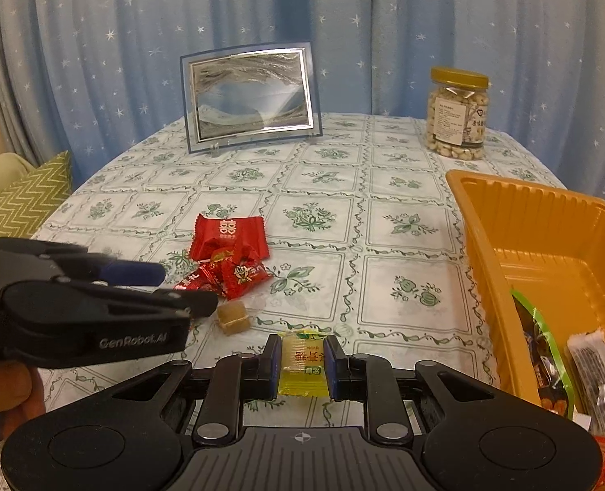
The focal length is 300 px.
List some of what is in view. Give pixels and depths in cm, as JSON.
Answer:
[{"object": "orange tray", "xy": [487, 248], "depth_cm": 15.9}, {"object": "small red candy", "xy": [243, 272], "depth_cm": 22.9}, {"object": "yellow candy", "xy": [301, 367], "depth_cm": 12.2}]

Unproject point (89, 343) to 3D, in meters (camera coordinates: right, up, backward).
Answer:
(-0.078, -0.034, -0.088)

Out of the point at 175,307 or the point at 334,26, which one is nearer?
the point at 175,307

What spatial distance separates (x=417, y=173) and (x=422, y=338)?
255 mm

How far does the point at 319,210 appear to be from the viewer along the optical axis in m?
0.31

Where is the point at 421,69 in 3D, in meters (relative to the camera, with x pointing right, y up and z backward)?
(0.284, 0.432, -0.613)

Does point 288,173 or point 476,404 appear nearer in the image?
point 476,404

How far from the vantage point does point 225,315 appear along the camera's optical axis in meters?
0.20

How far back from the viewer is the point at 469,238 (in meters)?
0.22

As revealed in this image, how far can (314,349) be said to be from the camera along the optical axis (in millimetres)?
128

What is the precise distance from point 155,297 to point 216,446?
0.323 feet

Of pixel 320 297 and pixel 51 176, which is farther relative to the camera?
pixel 51 176

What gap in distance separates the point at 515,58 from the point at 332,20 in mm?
415

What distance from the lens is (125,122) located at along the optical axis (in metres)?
0.79

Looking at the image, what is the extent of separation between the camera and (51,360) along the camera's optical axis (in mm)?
76

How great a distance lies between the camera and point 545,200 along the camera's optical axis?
0.722ft

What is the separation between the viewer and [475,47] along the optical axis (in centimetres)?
50.4

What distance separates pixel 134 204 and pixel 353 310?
1.054ft
